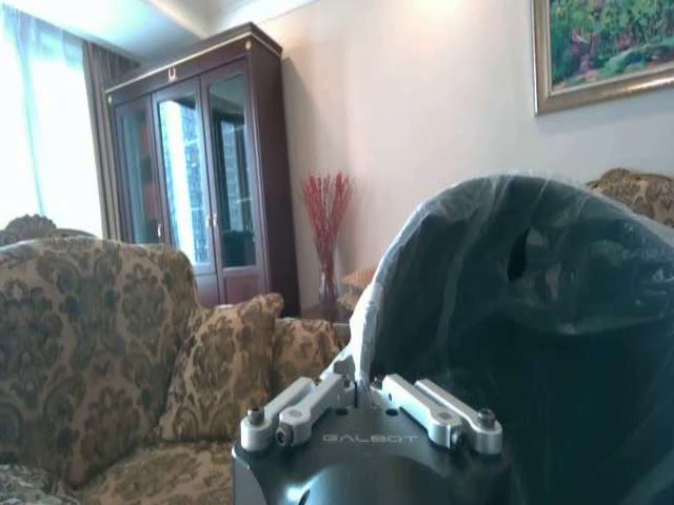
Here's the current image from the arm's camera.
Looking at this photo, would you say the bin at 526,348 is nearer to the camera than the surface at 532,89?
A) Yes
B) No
A)
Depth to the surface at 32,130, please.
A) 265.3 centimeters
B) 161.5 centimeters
A)
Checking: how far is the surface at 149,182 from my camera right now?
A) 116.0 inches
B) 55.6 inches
A)
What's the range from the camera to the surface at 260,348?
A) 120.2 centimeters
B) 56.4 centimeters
A)
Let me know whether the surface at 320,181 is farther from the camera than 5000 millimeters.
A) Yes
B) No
B)
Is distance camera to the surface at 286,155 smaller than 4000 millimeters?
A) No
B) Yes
B)
